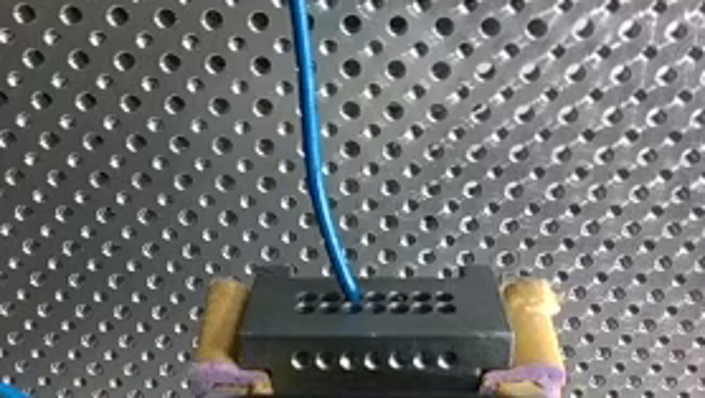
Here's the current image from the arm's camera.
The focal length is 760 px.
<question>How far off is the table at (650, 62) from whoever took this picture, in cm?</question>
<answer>33.3 cm</answer>
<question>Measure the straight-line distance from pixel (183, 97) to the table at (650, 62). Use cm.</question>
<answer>20.8 cm</answer>
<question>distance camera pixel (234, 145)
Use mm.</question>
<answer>359 mm</answer>
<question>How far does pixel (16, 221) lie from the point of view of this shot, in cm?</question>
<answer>38.3 cm</answer>
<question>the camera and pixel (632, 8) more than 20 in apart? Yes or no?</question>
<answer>no</answer>
